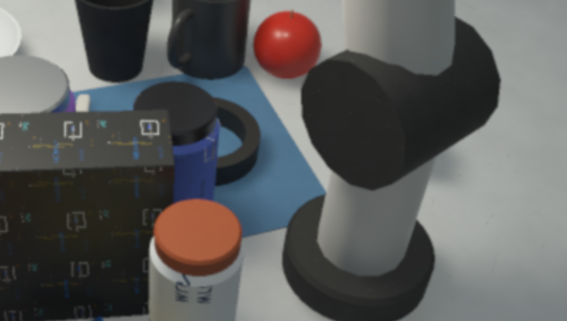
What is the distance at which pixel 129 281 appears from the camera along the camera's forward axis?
2.014 feet

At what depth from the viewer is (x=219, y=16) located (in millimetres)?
822

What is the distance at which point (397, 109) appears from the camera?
0.514 m

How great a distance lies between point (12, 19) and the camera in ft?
2.831

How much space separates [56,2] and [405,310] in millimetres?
556

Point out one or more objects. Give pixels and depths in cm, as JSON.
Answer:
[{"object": "cup", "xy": [113, 27], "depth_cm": 79.8}]

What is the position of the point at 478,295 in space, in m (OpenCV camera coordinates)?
(0.164, 0.114, 0.703)

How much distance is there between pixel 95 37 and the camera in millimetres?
811

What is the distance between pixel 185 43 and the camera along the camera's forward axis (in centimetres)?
85.2

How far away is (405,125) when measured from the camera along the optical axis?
51.8 centimetres

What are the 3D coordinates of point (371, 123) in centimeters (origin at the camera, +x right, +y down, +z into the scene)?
(5.7, -2.4, 53.5)

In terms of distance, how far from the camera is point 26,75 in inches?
25.14
